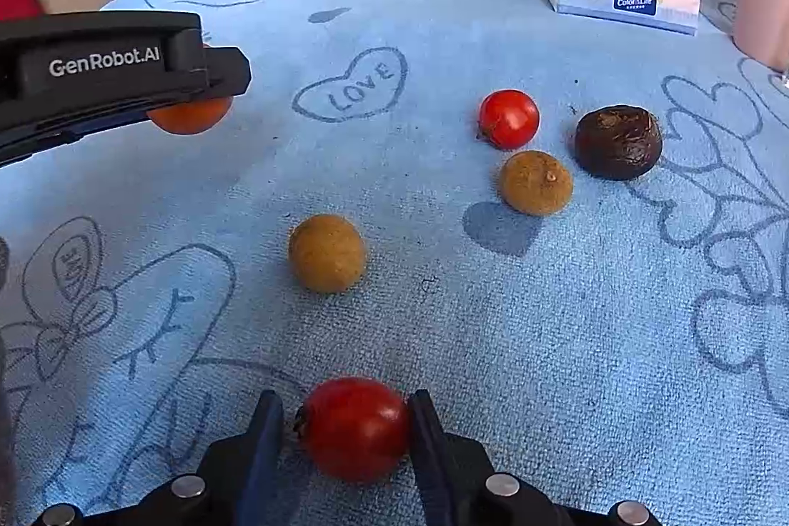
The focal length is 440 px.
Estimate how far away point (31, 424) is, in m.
0.15
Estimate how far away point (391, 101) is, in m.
0.21
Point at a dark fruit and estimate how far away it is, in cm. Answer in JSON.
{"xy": [617, 143], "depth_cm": 14.1}
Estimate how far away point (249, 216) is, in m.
0.19
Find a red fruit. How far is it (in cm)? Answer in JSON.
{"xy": [351, 424], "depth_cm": 10.5}
